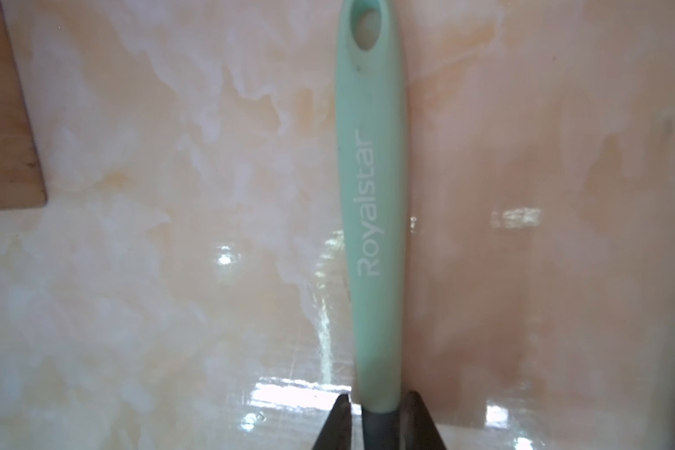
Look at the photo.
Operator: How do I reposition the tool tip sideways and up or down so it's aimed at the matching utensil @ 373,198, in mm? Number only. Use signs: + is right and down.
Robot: -1, -64
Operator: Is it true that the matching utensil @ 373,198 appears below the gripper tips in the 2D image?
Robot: no
